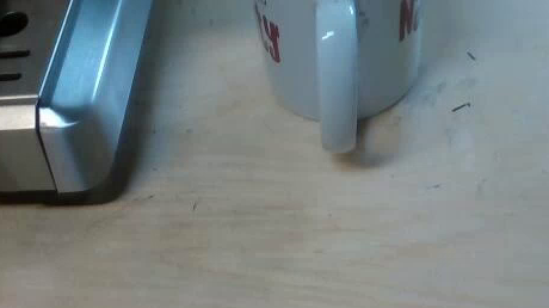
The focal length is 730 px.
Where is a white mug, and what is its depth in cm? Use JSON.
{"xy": [340, 39], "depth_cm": 29.1}
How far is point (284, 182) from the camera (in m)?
0.35
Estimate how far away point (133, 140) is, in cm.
38.7
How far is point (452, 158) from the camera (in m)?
0.34
